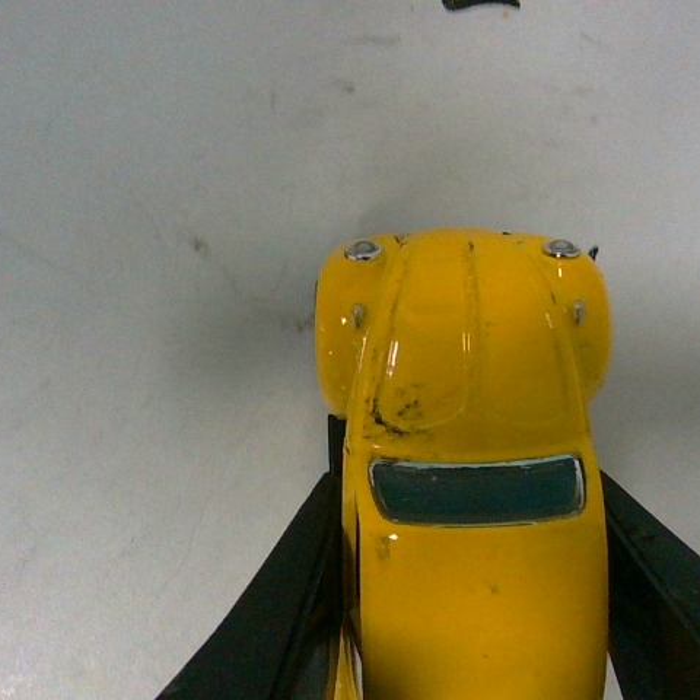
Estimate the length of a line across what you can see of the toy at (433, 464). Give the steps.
Physical size ≈ 3.6 cm
Endpoints: (344, 464), (597, 464)
Size in the image = 597 - 344 = 253 px
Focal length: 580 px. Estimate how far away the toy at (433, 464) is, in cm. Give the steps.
Distance = focal length × physical size / size in the image = 580 × 3.6 / 253 = 8.3 cm
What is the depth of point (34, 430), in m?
0.11
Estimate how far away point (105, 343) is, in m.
0.11
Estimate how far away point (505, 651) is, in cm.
7.3
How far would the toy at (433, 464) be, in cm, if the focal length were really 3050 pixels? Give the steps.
Distance = focal length × physical size / size in the image = 3050 × 3.6 / 253 = 43.4 cm
